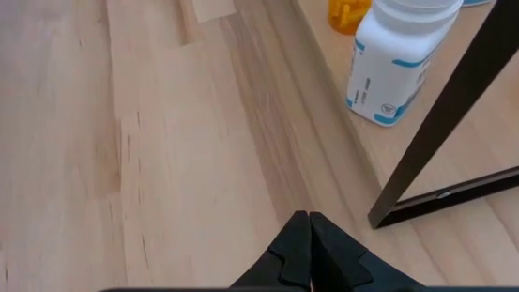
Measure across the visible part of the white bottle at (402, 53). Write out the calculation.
Physical size ≈ 3.9 cm
Endpoints: (357, 31), (428, 66)
Size in pixels = √((428 - 357)² + (66 - 31)²) = 79 px
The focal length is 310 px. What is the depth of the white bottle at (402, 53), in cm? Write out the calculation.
Depth = focal length × physical size / size in pixels = 310 × 3.9 / 79 = 15.3 cm
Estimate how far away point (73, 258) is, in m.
0.22
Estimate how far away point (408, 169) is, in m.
0.13
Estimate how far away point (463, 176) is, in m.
0.17
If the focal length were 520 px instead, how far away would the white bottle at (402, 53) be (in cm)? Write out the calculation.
Depth = focal length × physical size / size in pixels = 520 × 3.9 / 79 = 25.7 cm
